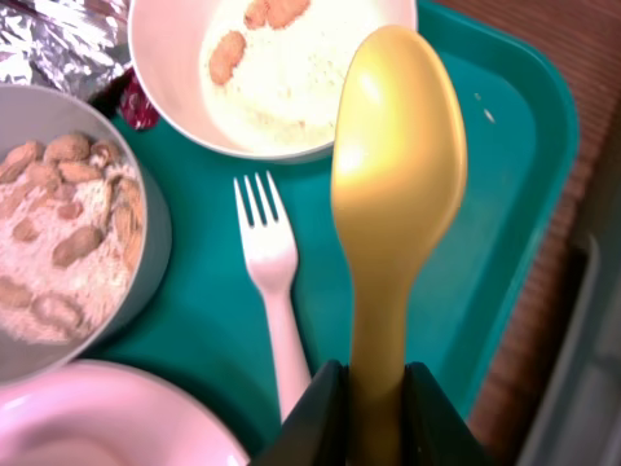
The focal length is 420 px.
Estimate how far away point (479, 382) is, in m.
0.187
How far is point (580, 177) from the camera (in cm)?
21.4
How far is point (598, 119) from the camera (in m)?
0.218
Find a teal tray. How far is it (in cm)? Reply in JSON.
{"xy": [194, 341], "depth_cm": 20.2}
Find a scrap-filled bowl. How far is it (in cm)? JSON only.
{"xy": [69, 220], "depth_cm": 19.7}
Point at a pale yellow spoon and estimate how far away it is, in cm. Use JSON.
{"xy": [399, 163], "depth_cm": 9.4}
